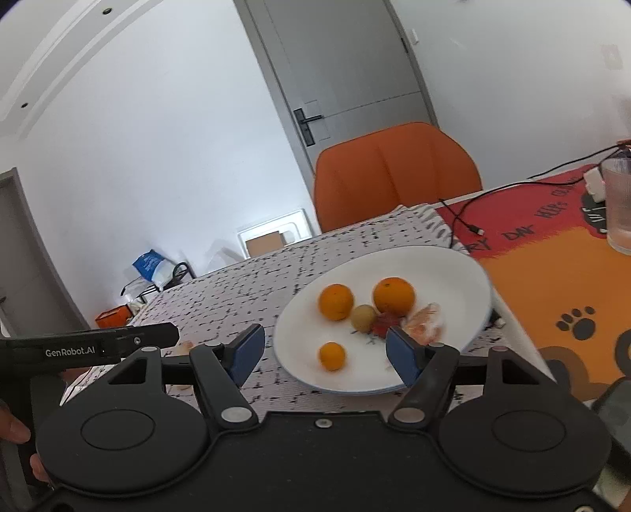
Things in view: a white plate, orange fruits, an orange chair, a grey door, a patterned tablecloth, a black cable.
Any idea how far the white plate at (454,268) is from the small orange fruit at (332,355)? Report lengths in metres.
~0.148 m
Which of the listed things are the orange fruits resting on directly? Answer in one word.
Plate
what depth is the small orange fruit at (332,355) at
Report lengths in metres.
About 0.242 m from the camera.
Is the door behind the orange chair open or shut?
It's shut.
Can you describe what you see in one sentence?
A white plate holding several fruits sits on a table with a patterned cloth, with my black gripper in front of it and an orange chair and a grey door behind.
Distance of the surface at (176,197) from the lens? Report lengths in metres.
The surface at (176,197) sits about 1.823 m away.
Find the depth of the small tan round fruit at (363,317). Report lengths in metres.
0.275 m or so.
